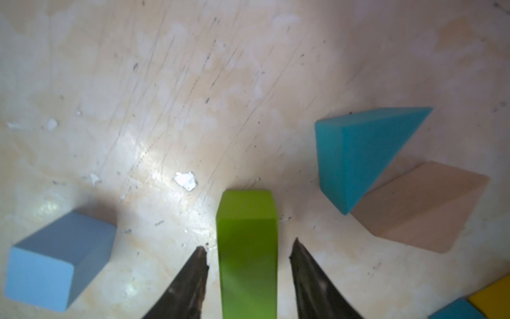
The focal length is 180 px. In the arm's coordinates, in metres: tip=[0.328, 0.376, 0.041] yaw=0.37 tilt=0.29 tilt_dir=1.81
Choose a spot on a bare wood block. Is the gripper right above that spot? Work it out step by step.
Bare wood block: at (421, 210)
Where the gripper would land: (250, 255)
Offset right in the picture ≈ 0.087 m
Offset up in the picture ≈ 0.025 m
Picture right, in the arm's axes = (cos(yaw), sin(yaw)) = (cos(0.37), sin(0.37)) = (0.932, 0.362)
Picture up, in the arm's axes = (-sin(yaw), cos(yaw)) = (-0.362, 0.932)
Move = offset right * picture right + offset up * picture up = 0.087 * (0.932, 0.362) + 0.025 * (-0.362, 0.932) = (0.072, 0.055) m
Target = tip + move = (0.328, 0.376) + (0.072, 0.055) = (0.400, 0.431) m
Length of the move = sqrt(0.072^2 + 0.055^2) = 0.091 m
Lined up (within 0.02 m)? 0.091 >= 0.02, so no
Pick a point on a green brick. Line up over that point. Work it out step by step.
Green brick: at (247, 248)
Where the gripper would land: (250, 255)
Offset right in the picture ≈ -0.001 m
Offset up in the picture ≈ 0.008 m
Picture right, in the arm's axes = (cos(yaw), sin(yaw)) = (cos(0.37), sin(0.37)) = (0.932, 0.362)
Picture up, in the arm's axes = (-sin(yaw), cos(yaw)) = (-0.362, 0.932)
Move = offset right * picture right + offset up * picture up = -0.001 * (0.932, 0.362) + 0.008 * (-0.362, 0.932) = (-0.004, 0.007) m
Target = tip + move = (0.328, 0.376) + (-0.004, 0.007) = (0.324, 0.383) m
Length of the move = sqrt((-0.004)^2 + 0.007^2) = 0.008 m
Already lined up (within 0.02 m)? 0.008 < 0.02, so yes
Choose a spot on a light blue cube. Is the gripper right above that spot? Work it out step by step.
Light blue cube: at (51, 262)
Where the gripper would land: (250, 255)
Offset right in the picture ≈ -0.096 m
Offset up in the picture ≈ 0.001 m
Picture right, in the arm's axes = (cos(yaw), sin(yaw)) = (cos(0.37), sin(0.37)) = (0.932, 0.362)
Picture up, in the arm's axes = (-sin(yaw), cos(yaw)) = (-0.362, 0.932)
Move = offset right * picture right + offset up * picture up = -0.096 * (0.932, 0.362) + 0.001 * (-0.362, 0.932) = (-0.090, -0.034) m
Target = tip + move = (0.328, 0.376) + (-0.090, -0.034) = (0.238, 0.342) m
Length of the move = sqrt((-0.090)^2 + (-0.034)^2) = 0.096 m
Lined up (within 0.02 m)? 0.096 >= 0.02, so no
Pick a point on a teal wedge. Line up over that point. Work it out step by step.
Teal wedge: at (355, 154)
Where the gripper would land: (250, 255)
Offset right in the picture ≈ 0.048 m
Offset up in the picture ≈ 0.052 m
Picture right, in the arm's axes = (cos(yaw), sin(yaw)) = (cos(0.37), sin(0.37)) = (0.932, 0.362)
Picture up, in the arm's axes = (-sin(yaw), cos(yaw)) = (-0.362, 0.932)
Move = offset right * picture right + offset up * picture up = 0.048 * (0.932, 0.362) + 0.052 * (-0.362, 0.932) = (0.026, 0.066) m
Target = tip + move = (0.328, 0.376) + (0.026, 0.066) = (0.354, 0.442) m
Length of the move = sqrt(0.026^2 + 0.066^2) = 0.071 m
Already lined up (within 0.02 m)? 0.071 >= 0.02, so no
